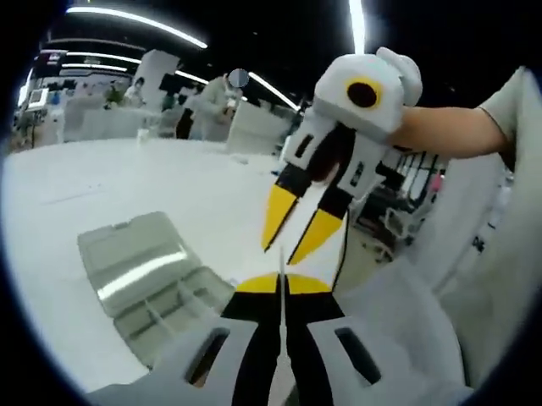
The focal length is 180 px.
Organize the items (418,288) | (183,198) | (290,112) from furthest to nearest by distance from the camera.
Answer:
(290,112)
(183,198)
(418,288)

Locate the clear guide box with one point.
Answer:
(148, 276)

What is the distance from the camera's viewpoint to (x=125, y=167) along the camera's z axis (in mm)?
460

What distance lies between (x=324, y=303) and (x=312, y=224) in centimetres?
6.2

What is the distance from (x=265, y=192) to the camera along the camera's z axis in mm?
732

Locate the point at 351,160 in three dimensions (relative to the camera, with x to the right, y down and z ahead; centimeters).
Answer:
(6.0, -3.0, 13.8)

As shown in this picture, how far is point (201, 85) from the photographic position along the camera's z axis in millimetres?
3427

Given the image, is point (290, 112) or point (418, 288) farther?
point (290, 112)

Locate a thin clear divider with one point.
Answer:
[282,264]

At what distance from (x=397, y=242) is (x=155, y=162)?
3030 millimetres

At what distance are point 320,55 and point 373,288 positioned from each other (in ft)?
12.854

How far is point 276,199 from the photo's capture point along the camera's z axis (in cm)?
13.4

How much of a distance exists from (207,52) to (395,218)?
519.5cm

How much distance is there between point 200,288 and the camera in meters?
0.225

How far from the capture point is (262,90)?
4269mm

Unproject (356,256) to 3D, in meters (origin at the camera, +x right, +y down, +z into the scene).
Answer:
(0.998, 0.777, 2.089)

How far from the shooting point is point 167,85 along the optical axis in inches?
99.77

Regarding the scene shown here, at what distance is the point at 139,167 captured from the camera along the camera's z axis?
502mm

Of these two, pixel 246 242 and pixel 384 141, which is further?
pixel 246 242
